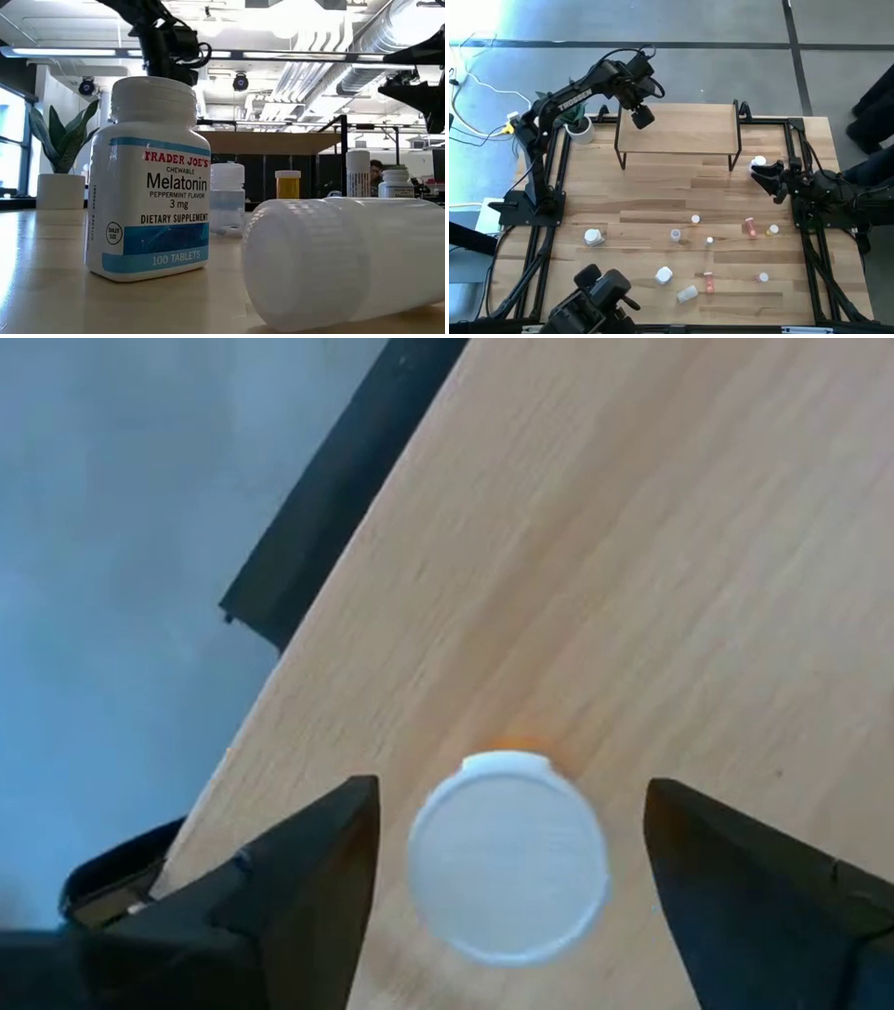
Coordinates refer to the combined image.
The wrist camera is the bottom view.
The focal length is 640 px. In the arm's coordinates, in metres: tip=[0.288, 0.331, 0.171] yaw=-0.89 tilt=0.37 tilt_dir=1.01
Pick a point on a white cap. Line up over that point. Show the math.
White cap: at (509, 855)
Spot straight below the gripper: (525, 809)
Offset right in the image ≈ -0.001 m
Offset up in the image ≈ -0.002 m
Image right, in the arm's axes = (cos(yaw), sin(yaw)) = (cos(-0.89), sin(-0.89)) = (0.629, -0.777)
Image up, in the arm's axes = (-sin(yaw), cos(yaw)) = (0.777, 0.629)
Move = offset right × image right + offset up × image up = -0.001 × (0.629, -0.777) + (-0.002) × (0.777, 0.629) = (-0.002, 0.000) m
New position = tip + move = (0.288, 0.331) + (-0.002, 0.000) = (0.286, 0.331) m
Length of the move = √((-0.002)² + 0.000²) = 0.002 m
Lined up before the move (within 0.02 m)? 0.002 < 0.02, so yes
